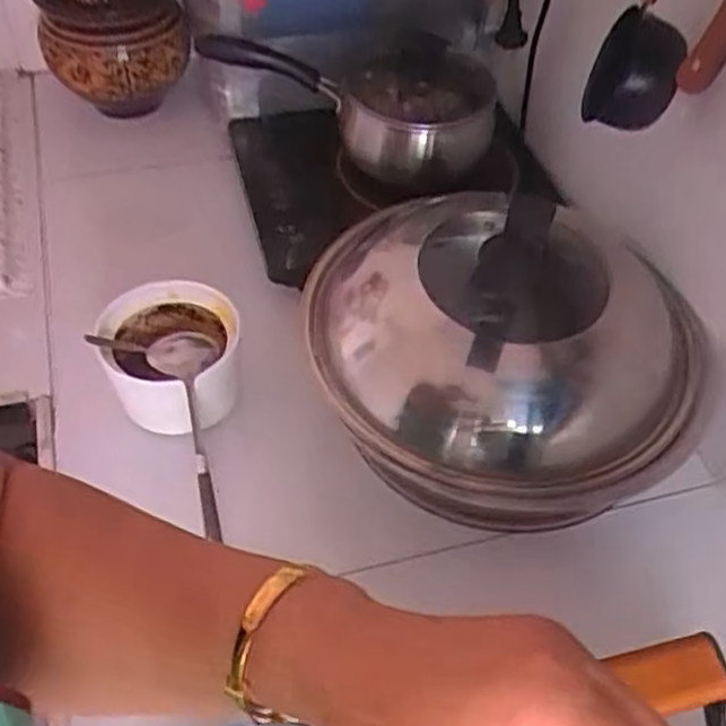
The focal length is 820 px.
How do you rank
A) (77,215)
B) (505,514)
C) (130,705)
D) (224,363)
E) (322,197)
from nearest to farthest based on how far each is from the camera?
(130,705)
(505,514)
(224,363)
(322,197)
(77,215)

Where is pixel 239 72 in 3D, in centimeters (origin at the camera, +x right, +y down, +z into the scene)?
(-15.1, -35.7, 102.2)

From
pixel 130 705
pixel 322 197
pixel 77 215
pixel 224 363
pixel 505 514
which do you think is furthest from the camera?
pixel 77 215

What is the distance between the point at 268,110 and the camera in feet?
3.406

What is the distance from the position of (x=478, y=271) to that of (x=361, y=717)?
575mm

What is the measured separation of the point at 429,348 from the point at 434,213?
0.176 metres

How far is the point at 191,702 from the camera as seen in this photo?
303 mm

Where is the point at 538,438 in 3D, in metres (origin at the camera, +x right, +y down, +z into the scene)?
(0.143, 0.062, 0.664)

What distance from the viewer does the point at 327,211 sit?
103.5 centimetres

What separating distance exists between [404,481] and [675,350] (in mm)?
263

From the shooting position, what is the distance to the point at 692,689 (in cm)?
32.7

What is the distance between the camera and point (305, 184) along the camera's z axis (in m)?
1.051

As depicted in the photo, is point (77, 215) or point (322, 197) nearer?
point (322, 197)

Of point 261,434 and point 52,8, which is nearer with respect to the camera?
point 261,434

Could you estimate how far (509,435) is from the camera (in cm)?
64.9

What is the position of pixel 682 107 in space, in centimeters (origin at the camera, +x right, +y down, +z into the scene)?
(25.6, -20.4, 65.6)

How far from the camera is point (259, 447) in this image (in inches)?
31.60

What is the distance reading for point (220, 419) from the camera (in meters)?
0.770

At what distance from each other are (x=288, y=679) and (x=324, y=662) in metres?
0.017

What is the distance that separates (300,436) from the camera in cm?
76.0

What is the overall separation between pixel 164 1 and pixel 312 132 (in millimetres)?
331

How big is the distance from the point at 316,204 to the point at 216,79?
0.684 ft
